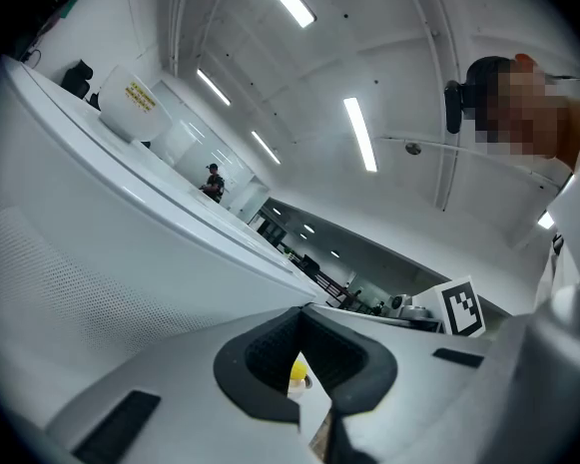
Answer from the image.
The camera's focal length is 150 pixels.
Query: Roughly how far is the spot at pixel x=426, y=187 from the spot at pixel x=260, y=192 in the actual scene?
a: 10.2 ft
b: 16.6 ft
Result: b
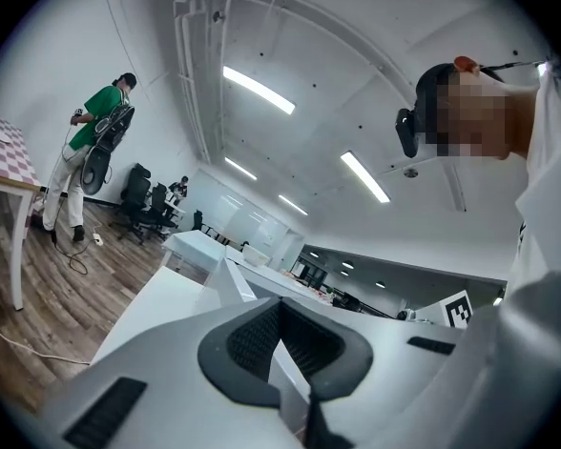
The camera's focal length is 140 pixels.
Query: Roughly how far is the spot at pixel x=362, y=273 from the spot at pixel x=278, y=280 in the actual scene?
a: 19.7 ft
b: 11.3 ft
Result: a
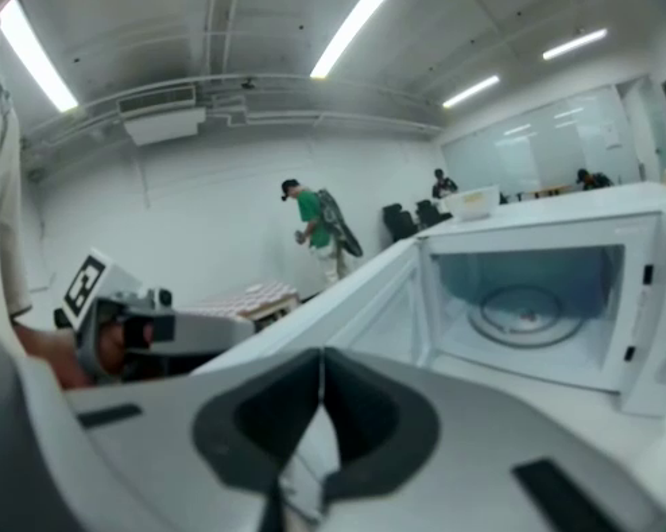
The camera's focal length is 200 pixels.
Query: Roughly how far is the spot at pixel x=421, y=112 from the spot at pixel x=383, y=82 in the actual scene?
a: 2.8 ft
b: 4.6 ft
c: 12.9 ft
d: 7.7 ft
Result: b
